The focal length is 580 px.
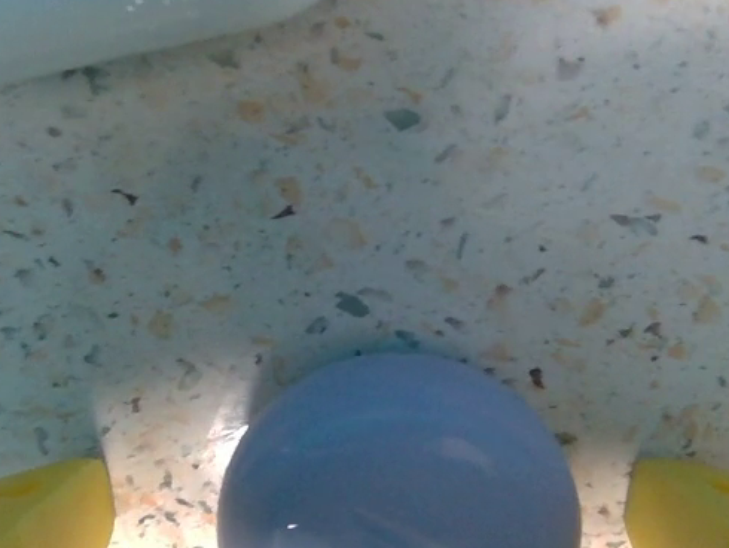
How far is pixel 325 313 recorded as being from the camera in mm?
83

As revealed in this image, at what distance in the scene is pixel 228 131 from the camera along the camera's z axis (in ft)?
0.248

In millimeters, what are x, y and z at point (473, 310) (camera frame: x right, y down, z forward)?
(15, 5, 83)

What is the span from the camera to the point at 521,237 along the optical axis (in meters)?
0.079

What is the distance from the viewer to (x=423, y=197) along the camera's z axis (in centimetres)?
7.8

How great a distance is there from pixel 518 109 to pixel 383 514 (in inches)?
2.11

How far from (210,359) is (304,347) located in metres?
0.014

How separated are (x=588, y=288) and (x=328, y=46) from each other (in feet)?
0.157

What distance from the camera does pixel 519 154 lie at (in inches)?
2.99

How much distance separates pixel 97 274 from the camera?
0.270 feet

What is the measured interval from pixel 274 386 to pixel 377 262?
2.5 cm

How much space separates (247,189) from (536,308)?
0.142ft

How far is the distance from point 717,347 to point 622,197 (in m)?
0.028

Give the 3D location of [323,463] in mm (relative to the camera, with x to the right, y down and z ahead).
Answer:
(-5, 23, 71)

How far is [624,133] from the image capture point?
0.245 ft

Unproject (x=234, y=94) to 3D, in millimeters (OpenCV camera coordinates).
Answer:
(-17, -23, 74)

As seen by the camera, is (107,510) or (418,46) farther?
(107,510)

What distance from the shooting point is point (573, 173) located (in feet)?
0.251

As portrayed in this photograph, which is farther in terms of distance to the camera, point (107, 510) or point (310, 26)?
point (107, 510)

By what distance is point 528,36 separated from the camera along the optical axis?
2.81 inches
